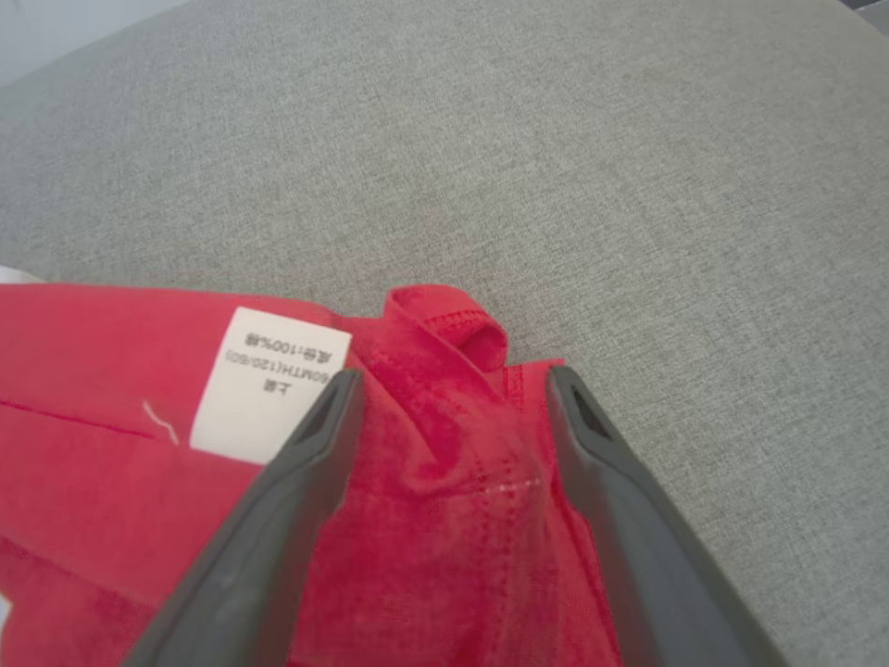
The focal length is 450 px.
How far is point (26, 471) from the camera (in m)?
0.092
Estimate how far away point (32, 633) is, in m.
0.083
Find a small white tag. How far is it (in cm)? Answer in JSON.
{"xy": [281, 355], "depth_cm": 9.6}
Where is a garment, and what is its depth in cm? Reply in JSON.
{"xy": [51, 508], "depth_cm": 8.9}
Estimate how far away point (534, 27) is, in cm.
20.7
